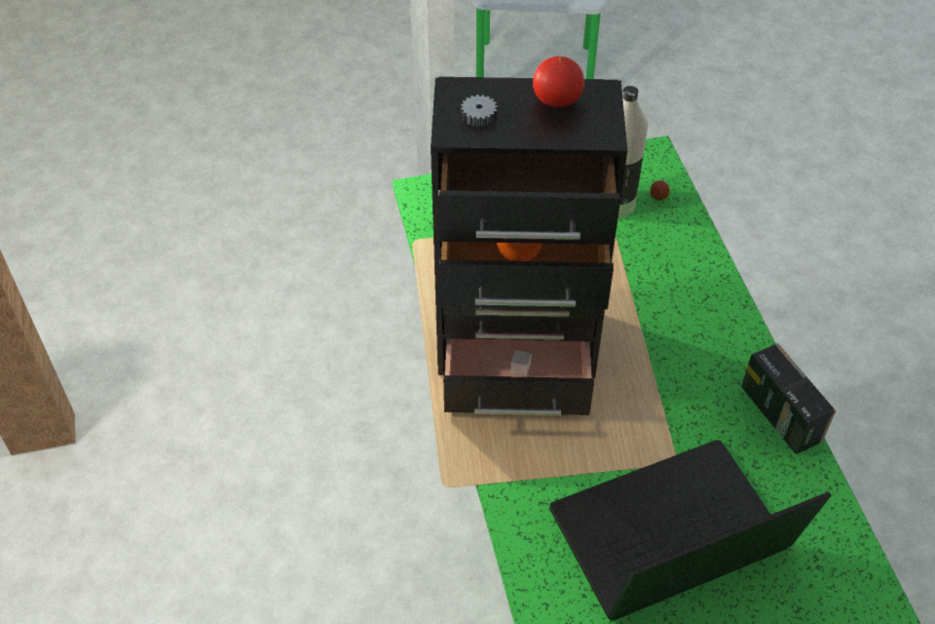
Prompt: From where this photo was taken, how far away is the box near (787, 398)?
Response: 6.7 feet

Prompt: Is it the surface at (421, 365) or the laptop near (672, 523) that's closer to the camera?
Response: The laptop near (672, 523)

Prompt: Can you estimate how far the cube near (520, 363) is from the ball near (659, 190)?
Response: 1.9 feet

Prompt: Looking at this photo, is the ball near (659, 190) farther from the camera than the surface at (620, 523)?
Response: Yes

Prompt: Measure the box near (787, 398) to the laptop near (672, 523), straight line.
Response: 1.0 feet

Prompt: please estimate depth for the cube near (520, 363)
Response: 7.1 feet

